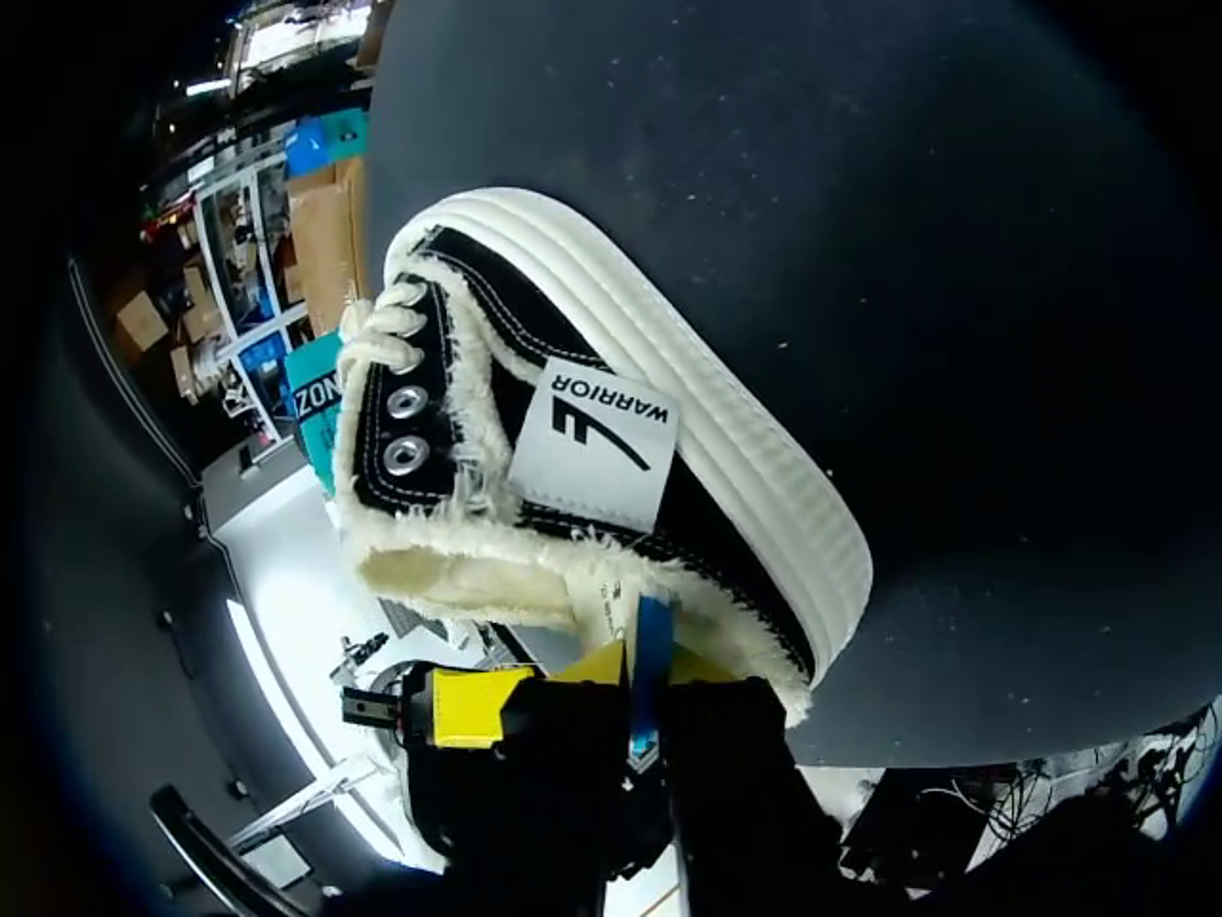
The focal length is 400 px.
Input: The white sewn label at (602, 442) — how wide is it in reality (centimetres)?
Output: 4cm
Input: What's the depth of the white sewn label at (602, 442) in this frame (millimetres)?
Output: 91mm
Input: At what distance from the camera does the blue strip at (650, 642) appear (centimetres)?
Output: 9cm
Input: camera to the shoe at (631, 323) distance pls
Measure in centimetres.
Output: 11cm
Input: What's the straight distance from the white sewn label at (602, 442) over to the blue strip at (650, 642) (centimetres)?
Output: 5cm
